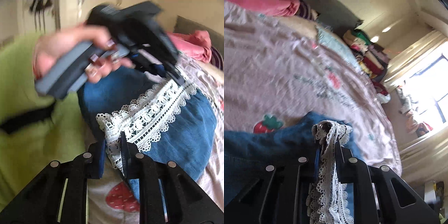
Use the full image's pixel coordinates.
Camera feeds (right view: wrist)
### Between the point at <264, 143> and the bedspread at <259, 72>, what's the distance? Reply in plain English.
Just about 140 mm.

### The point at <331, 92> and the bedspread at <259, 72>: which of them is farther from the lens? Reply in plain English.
That's the point at <331, 92>.

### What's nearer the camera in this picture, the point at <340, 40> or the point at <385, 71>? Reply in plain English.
It's the point at <340, 40>.

